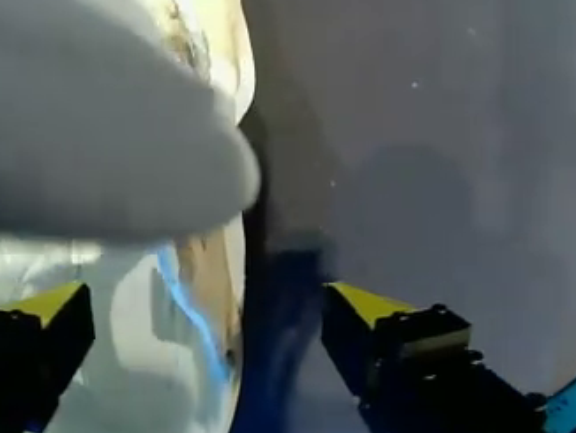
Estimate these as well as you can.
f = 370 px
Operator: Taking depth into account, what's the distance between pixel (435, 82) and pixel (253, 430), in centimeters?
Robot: 22.2 cm
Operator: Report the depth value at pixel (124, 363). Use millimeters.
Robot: 161 mm
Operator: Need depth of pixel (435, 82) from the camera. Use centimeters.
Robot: 18.6 cm
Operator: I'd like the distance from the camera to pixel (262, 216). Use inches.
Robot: 6.9 in
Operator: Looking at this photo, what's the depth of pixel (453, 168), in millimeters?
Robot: 197 mm
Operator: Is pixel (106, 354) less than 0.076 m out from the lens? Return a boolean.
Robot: false
